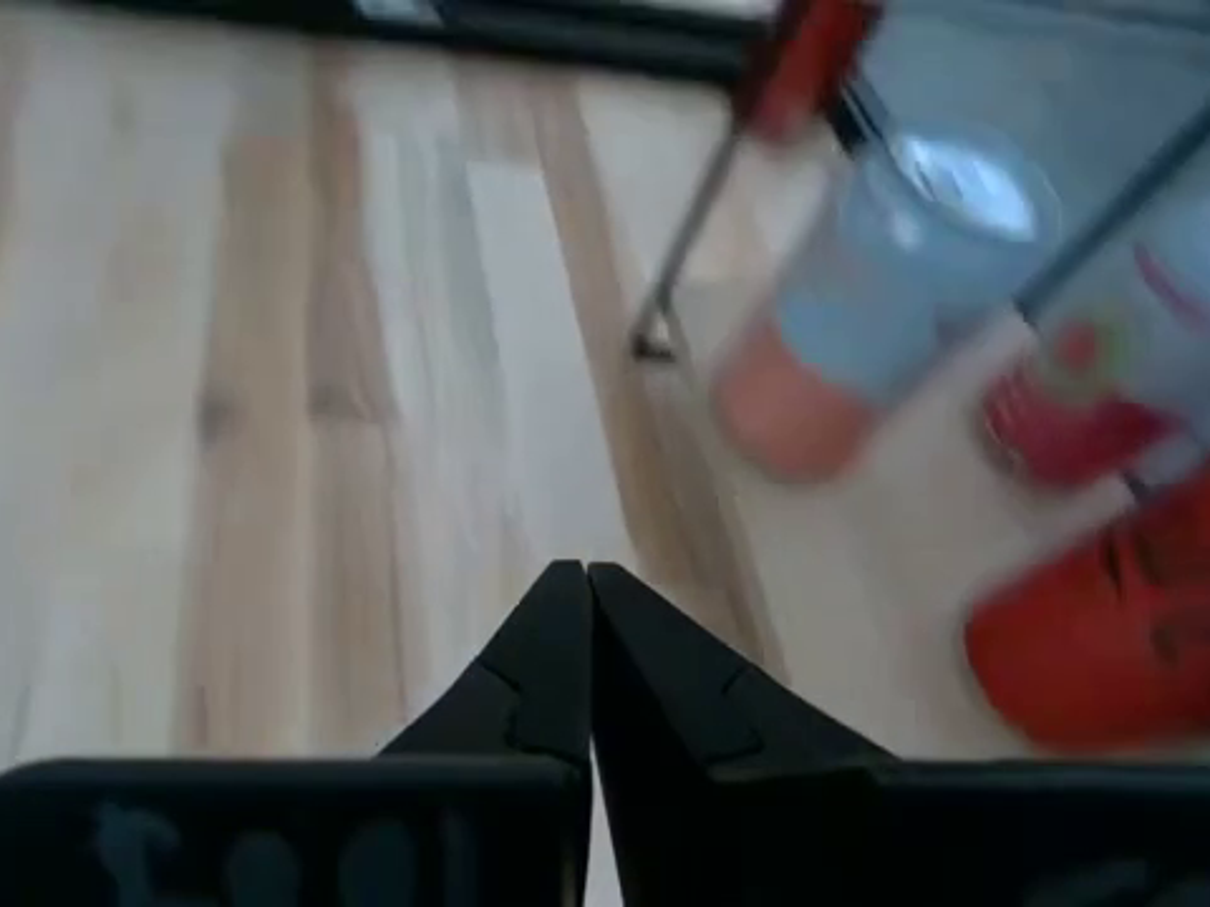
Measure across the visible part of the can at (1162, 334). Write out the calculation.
Real size: about 6.3 cm
Edges: (1112, 256), (1209, 407)
Apparent size = sqrt((1209 - 1112)^2 + (407 - 256)^2) = 179 px
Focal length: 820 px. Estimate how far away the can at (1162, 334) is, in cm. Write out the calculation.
Depth = focal length * real size / apparent size = 820 * 6.3 / 179 = 28.9 cm
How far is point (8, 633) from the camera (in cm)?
27.1
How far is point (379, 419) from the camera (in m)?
0.35
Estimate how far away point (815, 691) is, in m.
0.27
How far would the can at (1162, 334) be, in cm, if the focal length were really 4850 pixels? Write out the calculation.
Depth = focal length * real size / apparent size = 4850 * 6.3 / 179 = 170.7 cm
